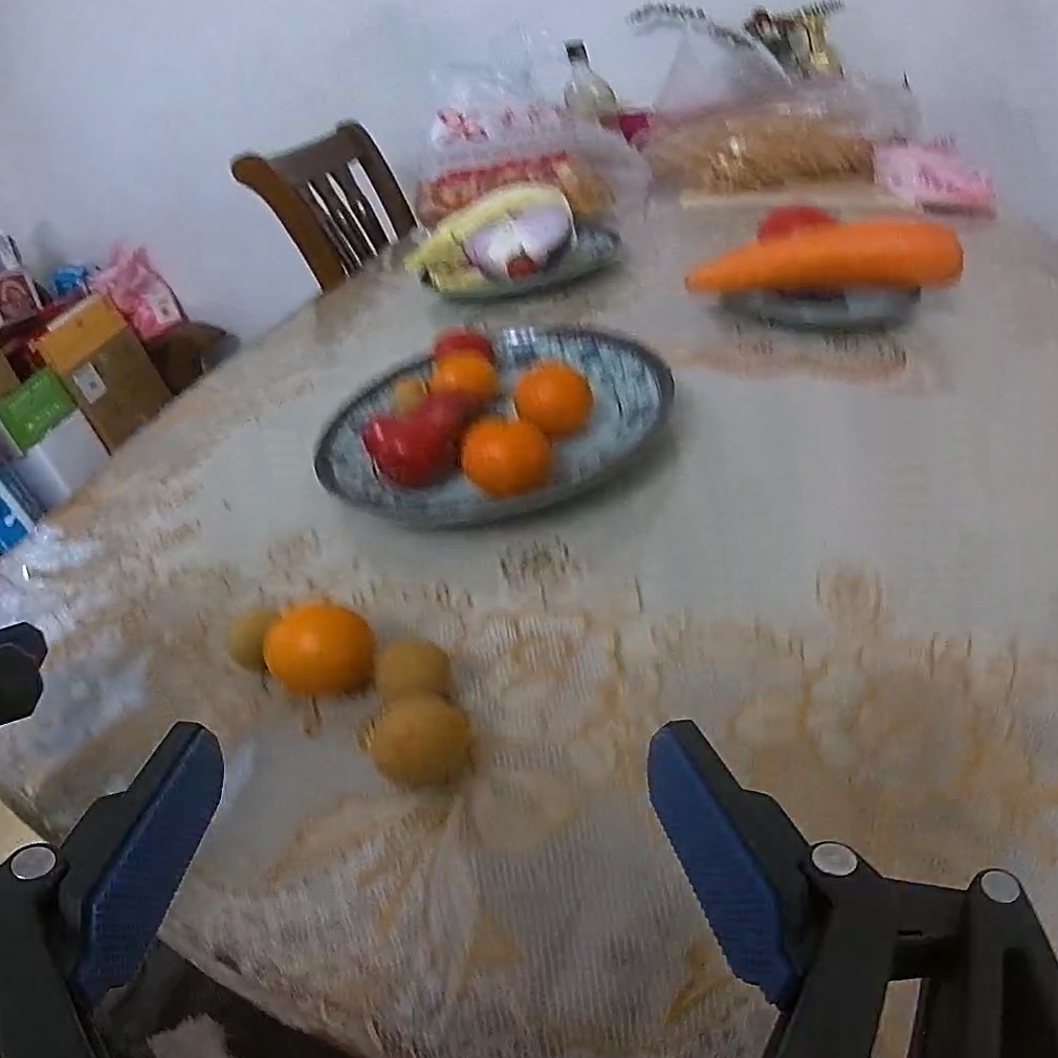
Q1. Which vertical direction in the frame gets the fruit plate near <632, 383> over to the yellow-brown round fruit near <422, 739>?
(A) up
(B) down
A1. (B)

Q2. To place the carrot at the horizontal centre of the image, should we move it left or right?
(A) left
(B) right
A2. (A)

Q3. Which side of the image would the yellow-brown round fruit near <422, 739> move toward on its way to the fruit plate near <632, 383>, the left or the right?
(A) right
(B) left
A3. (A)

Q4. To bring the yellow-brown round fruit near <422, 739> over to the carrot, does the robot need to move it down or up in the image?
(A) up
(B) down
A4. (A)

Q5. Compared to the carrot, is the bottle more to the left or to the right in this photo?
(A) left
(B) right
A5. (A)

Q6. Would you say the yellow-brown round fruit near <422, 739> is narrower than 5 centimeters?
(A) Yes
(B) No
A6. (A)

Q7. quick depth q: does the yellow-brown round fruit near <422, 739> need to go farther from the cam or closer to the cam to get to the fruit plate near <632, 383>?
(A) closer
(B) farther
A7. (B)

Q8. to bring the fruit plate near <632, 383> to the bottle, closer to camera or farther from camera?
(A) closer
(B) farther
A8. (B)

